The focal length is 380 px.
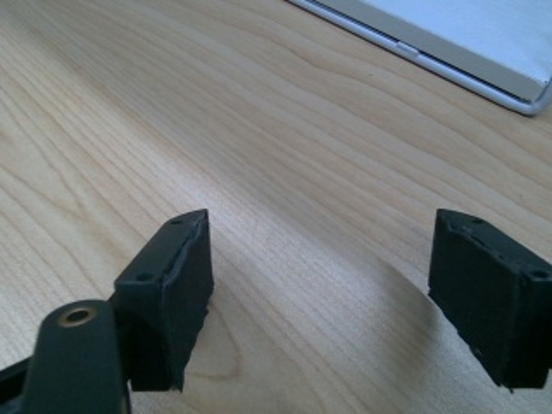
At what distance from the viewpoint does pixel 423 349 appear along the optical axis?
0.10 m

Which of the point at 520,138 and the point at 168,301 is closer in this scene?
the point at 168,301

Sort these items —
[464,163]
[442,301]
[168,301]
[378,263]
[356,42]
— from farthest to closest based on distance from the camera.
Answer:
1. [356,42]
2. [464,163]
3. [378,263]
4. [442,301]
5. [168,301]

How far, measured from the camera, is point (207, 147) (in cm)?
13.6

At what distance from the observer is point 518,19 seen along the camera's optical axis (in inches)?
6.07

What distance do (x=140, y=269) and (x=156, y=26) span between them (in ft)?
0.47

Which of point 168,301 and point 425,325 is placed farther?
point 425,325

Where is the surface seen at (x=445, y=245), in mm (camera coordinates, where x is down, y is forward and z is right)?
(9, 83, 38)

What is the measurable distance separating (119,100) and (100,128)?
0.01 m

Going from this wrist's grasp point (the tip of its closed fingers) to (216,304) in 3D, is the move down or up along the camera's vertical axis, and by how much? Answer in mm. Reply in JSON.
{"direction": "down", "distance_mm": 19}

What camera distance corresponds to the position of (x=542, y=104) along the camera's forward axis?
0.14 meters

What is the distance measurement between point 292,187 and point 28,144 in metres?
0.09

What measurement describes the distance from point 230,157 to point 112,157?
0.04 m

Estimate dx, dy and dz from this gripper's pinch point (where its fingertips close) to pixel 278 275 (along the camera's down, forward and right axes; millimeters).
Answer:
(12, 0, -12)

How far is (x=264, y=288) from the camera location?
0.11m

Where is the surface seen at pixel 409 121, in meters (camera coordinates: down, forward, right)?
(-0.034, 0.145, 0.052)

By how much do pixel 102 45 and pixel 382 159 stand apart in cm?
12.7

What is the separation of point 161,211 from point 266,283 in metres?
0.04

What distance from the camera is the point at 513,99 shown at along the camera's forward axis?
14.5 centimetres

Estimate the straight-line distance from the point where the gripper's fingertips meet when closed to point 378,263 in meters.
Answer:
0.02

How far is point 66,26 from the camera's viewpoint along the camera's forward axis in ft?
0.55

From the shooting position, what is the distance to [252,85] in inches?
6.01

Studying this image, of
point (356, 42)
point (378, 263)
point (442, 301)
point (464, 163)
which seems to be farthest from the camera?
point (356, 42)

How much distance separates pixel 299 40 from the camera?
0.17m

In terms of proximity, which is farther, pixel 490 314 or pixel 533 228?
pixel 533 228

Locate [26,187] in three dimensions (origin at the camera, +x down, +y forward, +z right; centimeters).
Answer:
(-0.7, 12.5, -8.2)

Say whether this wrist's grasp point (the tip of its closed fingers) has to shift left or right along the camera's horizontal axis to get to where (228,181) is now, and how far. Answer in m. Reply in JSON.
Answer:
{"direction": "left", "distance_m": 0.029}
